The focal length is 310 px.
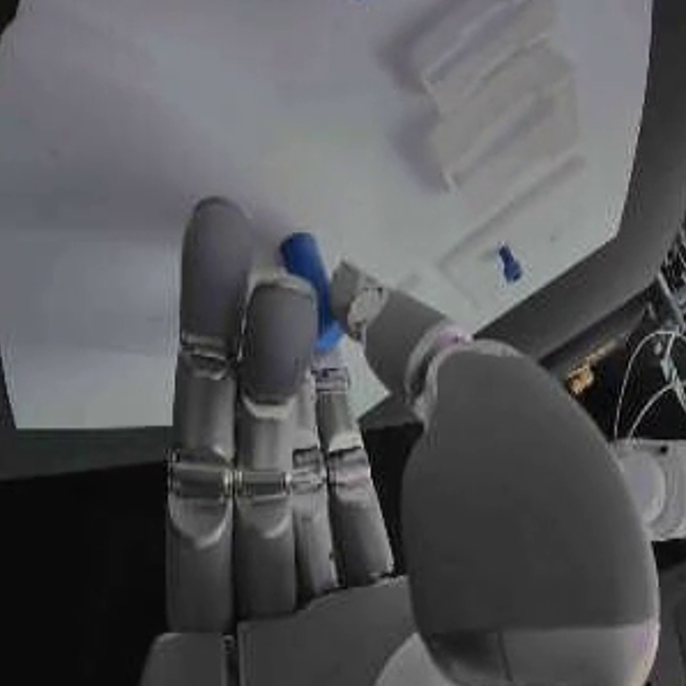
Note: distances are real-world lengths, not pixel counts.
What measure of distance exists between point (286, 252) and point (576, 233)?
249 millimetres

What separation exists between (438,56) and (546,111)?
2.71 inches

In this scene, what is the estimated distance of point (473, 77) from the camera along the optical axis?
4.11 inches

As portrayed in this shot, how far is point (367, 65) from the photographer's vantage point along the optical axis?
0.097 metres

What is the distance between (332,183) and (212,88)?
61 millimetres

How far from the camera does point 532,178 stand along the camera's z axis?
157mm

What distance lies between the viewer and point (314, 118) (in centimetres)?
10.8

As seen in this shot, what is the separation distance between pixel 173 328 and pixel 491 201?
19.2cm

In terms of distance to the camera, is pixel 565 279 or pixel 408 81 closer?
pixel 408 81

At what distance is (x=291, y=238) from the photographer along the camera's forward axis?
0.482 feet

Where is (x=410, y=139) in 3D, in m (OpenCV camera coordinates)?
(0.028, -0.074, 0.126)

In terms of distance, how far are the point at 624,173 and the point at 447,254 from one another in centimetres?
16.8

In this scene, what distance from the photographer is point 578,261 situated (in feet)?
0.885

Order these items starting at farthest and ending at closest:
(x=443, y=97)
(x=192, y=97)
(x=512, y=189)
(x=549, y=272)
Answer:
(x=549, y=272), (x=512, y=189), (x=443, y=97), (x=192, y=97)

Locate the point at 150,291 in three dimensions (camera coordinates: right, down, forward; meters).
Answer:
(-0.094, -0.022, 0.137)

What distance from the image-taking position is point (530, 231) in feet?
0.652

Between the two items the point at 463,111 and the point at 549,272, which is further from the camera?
the point at 549,272

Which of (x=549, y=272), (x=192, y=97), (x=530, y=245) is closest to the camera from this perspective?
(x=192, y=97)

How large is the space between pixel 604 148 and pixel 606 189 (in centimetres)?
5.3

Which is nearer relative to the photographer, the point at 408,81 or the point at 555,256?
the point at 408,81

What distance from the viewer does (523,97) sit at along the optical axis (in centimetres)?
11.4

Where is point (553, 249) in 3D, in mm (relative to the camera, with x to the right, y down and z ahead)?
(185, -74, 232)

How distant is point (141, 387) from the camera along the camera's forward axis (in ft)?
0.623
